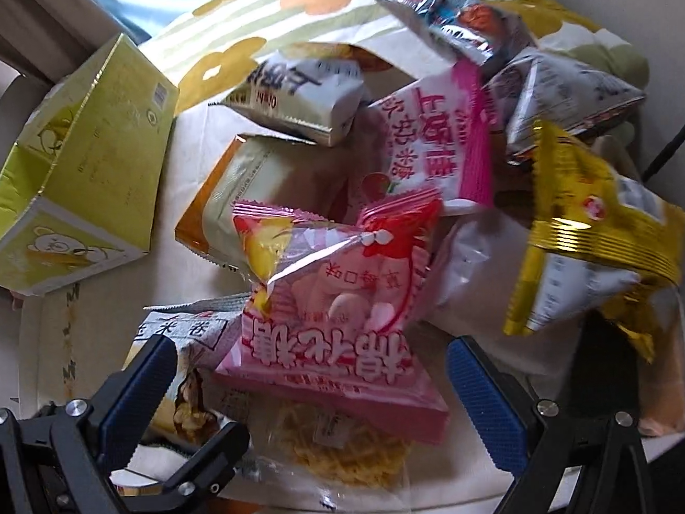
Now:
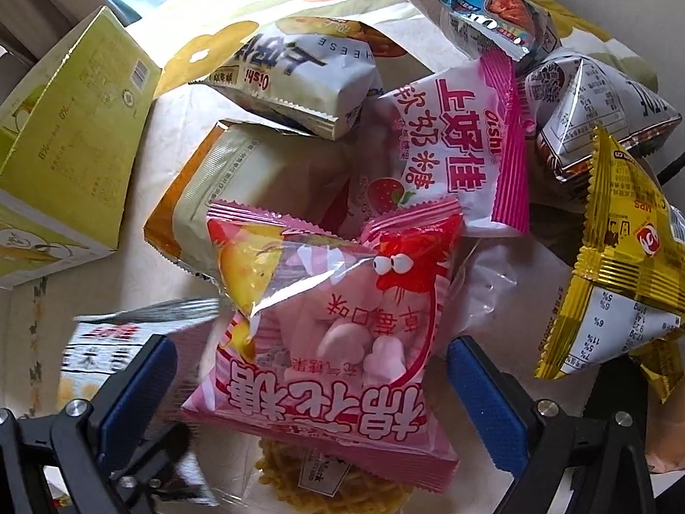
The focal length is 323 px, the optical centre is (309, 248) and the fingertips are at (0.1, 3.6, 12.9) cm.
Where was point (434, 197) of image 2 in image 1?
[415, 186]
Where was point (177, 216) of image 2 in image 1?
[206, 216]
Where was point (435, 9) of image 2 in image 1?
[415, 24]
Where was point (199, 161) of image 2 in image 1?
[223, 169]
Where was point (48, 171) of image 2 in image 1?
[87, 182]
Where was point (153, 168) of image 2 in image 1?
[178, 179]
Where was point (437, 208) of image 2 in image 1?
[419, 195]
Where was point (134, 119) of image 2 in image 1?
[158, 136]
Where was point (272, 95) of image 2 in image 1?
[279, 113]
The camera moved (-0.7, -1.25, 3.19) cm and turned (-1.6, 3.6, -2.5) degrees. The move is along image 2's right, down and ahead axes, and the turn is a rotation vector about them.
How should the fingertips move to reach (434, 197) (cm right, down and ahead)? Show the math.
Match in image 1: (415, 186)
Lens distortion: small
Without the rotation = (415, 186) rotated by (1.6, -3.6, 2.5) degrees = (396, 182)
Disparity in x = 396 - 434 = -38 px
Pixels from centre = 396 - 309 = 87 px
Depth = (focal length × move right - pixels from centre × move ahead) / disparity = (323 × (-0.7) - 87 × 3.19) / (-38) = (-226.1 - 277.53) / (-38) = -503.63 / (-38) = 13.3 cm
Right of the camera ≈ 5.5 cm
Down from the camera ≈ -2.2 cm
Offset = (right, down, depth) - fingertips = (5.5, -2.2, 13.3) - (0.1, 3.6, 12.9) = (5.4, -5.8, 0.4) cm
If I closed now, would that point be between the fingertips? no
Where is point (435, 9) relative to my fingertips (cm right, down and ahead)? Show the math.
Match in image 1: (415, 24)
Lens distortion: too large to triangulate
Depth by eye ≈ 14.9 cm
Right of the camera ≈ 7.9 cm
Down from the camera ≈ -14.9 cm
Offset = (right, down, depth) - fingertips = (7.9, -14.9, 14.9) - (0.1, 3.6, 12.9) = (7.8, -18.5, 2.0) cm
If I closed now, would that point be between the fingertips? no
